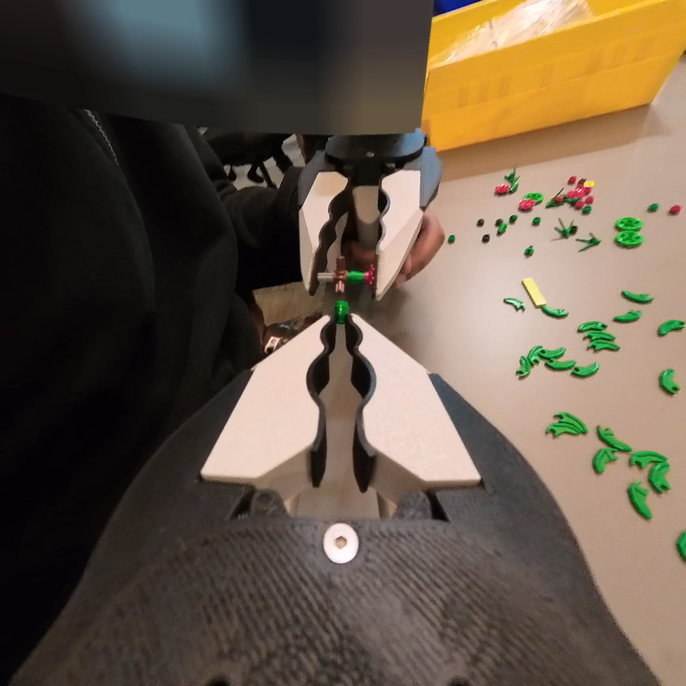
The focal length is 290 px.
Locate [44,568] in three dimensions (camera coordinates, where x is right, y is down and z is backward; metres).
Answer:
(-0.176, 0.133, -0.172)

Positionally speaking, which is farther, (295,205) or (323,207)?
(295,205)

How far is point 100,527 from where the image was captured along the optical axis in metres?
0.186

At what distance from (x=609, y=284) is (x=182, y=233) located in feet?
1.166

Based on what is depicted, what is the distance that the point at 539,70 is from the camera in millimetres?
340

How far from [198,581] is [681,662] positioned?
228 millimetres

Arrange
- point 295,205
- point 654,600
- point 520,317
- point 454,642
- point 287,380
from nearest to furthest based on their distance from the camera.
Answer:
point 454,642, point 287,380, point 654,600, point 520,317, point 295,205

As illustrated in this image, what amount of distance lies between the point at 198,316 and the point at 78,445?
10.7 centimetres

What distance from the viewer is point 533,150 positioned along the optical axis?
0.373m

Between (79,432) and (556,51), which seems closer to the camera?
(79,432)

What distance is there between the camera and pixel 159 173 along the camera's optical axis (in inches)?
8.54

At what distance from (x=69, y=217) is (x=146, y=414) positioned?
12.5cm

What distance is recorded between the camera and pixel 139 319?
19.0 centimetres

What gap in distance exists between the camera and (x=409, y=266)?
19.1 cm

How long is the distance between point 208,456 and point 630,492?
231 mm

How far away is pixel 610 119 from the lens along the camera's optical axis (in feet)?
1.204

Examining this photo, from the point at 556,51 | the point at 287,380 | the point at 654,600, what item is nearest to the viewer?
the point at 287,380

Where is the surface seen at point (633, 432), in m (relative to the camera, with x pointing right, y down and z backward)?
(0.185, 0.057, -0.186)

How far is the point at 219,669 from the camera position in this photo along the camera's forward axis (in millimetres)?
38

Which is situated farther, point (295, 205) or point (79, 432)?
point (295, 205)

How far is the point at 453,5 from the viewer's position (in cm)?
57.5

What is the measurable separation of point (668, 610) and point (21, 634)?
14.18 inches

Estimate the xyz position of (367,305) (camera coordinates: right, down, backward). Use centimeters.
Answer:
(2.5, -3.9, -30.0)
